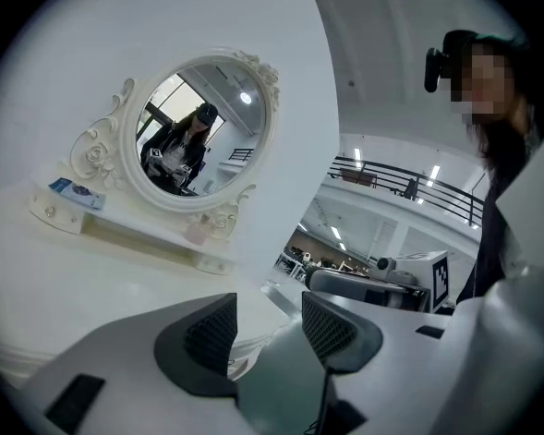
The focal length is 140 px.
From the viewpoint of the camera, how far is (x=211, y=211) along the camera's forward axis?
1.787ft

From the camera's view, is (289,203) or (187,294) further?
(289,203)

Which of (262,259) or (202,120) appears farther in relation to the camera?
(262,259)

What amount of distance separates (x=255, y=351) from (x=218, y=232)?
48.5 centimetres

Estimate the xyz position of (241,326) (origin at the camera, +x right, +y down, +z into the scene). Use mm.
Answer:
(-83, 291, 309)

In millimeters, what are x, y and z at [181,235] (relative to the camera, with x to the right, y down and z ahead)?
(-309, 61, 426)

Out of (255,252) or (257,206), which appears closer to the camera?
(257,206)

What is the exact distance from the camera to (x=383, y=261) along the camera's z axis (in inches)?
6.03

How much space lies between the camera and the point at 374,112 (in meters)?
2.99

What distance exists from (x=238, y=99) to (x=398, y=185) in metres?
3.78

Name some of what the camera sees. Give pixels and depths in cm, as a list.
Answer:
- bottle [197,231]: 44.9 cm

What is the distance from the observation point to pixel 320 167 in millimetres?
1058

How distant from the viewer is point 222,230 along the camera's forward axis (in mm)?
599

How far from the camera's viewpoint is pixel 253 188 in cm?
63.6

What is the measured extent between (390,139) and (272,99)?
4.99 m

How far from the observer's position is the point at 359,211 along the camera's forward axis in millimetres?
2846

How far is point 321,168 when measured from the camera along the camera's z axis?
1.07 metres

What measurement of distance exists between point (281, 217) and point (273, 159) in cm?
37.8
